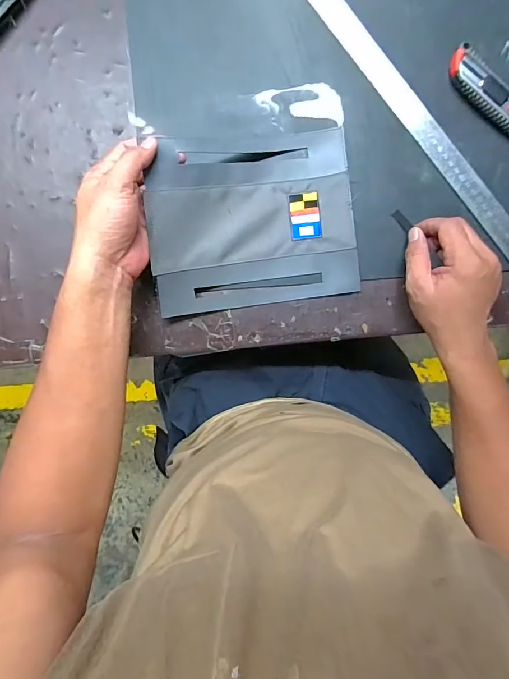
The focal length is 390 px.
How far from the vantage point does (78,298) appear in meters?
0.333

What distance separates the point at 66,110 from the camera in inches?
16.23

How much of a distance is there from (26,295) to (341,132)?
387 mm

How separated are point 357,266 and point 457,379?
15.2 centimetres

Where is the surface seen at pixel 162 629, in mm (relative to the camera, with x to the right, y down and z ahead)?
(-52, 164, 232)

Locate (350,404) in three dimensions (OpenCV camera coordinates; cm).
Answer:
(12.5, 8.2, 51.2)

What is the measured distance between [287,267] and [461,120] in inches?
9.57

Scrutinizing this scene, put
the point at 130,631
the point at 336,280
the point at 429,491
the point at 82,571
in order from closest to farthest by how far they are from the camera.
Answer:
the point at 130,631
the point at 82,571
the point at 429,491
the point at 336,280

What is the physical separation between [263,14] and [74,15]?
203 millimetres

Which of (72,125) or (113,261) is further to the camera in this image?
(72,125)

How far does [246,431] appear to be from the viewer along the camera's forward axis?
0.408 m

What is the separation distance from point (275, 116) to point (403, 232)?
184 mm

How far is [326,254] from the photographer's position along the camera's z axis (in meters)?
0.422

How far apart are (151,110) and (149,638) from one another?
17.76 inches

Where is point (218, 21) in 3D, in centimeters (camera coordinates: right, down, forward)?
(-3.8, -34.5, 40.5)

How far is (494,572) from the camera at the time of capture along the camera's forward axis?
31.1cm

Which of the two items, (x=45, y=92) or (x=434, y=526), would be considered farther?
(x=45, y=92)

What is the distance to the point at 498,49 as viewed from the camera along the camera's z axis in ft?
1.341

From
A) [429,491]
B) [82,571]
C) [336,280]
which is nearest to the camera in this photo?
[82,571]

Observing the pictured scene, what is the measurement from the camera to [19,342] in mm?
436

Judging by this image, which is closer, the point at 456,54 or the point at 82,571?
the point at 82,571

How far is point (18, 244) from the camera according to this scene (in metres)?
0.426

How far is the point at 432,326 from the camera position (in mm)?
390
